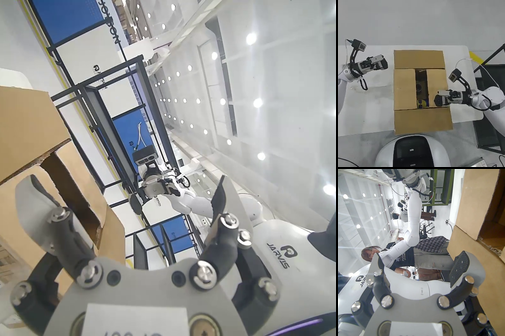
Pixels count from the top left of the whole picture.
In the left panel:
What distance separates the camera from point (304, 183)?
4492 millimetres

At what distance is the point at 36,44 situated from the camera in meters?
1.793

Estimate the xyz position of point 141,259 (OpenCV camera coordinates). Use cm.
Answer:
(-27.4, 98.2, 156.5)

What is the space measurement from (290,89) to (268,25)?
157.6cm

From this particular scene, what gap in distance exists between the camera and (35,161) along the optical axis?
0.232 meters

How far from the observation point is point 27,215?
6.5 cm

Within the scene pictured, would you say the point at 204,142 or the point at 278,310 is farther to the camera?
the point at 204,142

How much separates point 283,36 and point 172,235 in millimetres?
5276

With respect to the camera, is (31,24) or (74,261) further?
(31,24)

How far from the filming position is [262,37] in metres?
3.810

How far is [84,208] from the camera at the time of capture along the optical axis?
0.360 meters

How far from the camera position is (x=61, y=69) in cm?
230.9

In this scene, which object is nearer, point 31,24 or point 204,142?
point 31,24

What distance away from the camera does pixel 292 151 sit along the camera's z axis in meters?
4.491

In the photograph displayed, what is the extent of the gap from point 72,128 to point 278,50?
4911 mm

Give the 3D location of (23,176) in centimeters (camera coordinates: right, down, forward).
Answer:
(-20.9, 1.3, 18.9)

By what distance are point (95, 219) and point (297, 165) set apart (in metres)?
5.584
